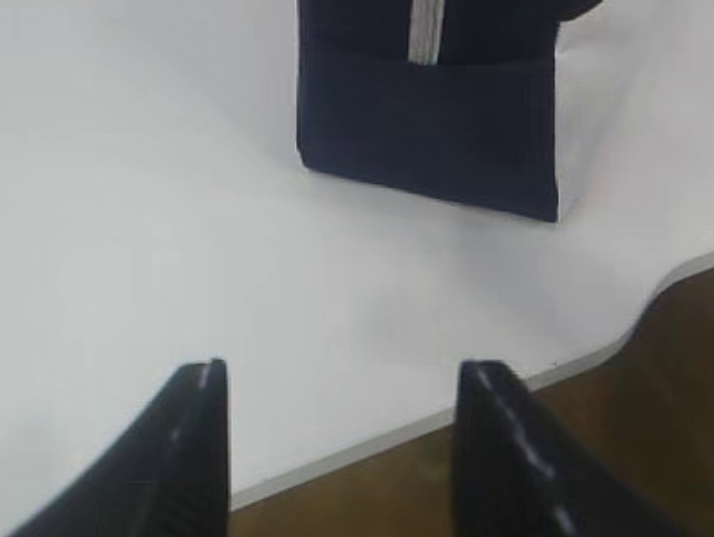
what is distance of the point at [156, 344] to the camera
No need to be exact.
Answer:
43 cm
Need depth of the point at [102, 447] from the camera. No need to be exact.
Answer:
40 cm
Looking at this photo, what's the depth of the point at [212, 73]? No need to be exact.
Answer:
53 cm
The point at [512, 140] and the point at [564, 118]: which one is nearer to the camera?
Answer:
The point at [512, 140]
Please estimate how far the point at [156, 344] lies from the point at [29, 460]. No need to be exact.
Answer:
7 cm
From this vantage point, how far off is the point at [514, 150]? No need to be exact.
Answer:
43 cm
Find out if the point at [29, 460] is farther than 27 cm from the camera
Answer yes or no.
Answer:
Yes
I'd like to know the distance between the point at [564, 118] and the point at [512, 140]. No need to be exact.
Answer:
10 cm
